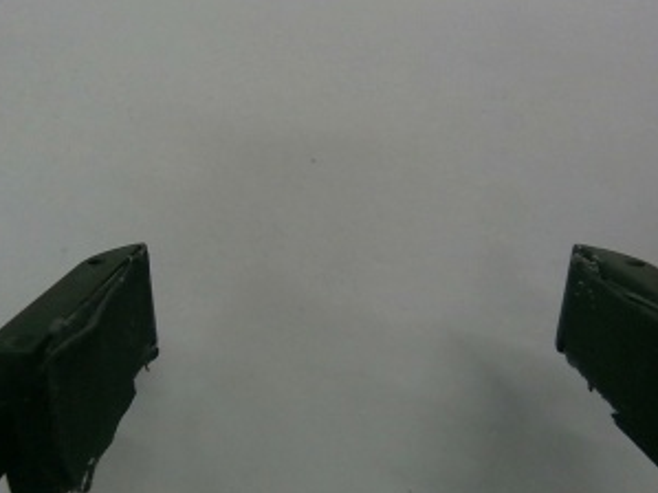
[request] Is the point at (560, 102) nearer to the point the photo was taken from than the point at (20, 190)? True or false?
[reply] false
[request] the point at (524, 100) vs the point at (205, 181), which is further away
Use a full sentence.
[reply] In terms of distance to the camera, between the point at (524, 100) and the point at (205, 181) the larger belongs to the point at (524, 100).
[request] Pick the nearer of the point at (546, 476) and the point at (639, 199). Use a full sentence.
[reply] Comparing the point at (546, 476) and the point at (639, 199), the smaller distance from the camera belongs to the point at (546, 476).
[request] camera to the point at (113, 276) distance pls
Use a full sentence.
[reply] The range from the camera to the point at (113, 276) is 7.9 centimetres.
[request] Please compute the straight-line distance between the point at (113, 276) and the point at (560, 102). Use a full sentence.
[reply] Measured in 3D, the distance from the point at (113, 276) to the point at (560, 102) is 15.9 centimetres.
